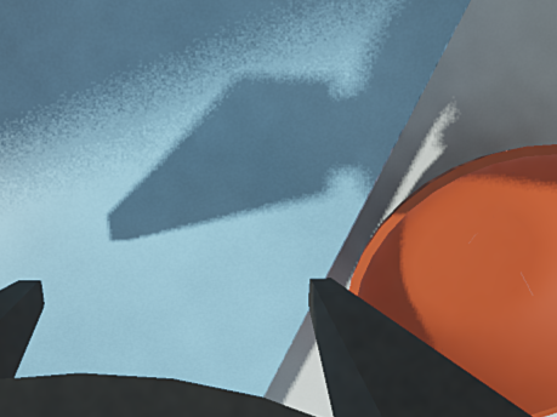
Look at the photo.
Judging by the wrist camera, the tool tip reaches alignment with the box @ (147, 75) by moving up.
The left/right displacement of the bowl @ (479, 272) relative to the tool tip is 10.3 centimeters to the right.
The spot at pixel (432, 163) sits 9.8 centimeters from the gripper's fingertips.
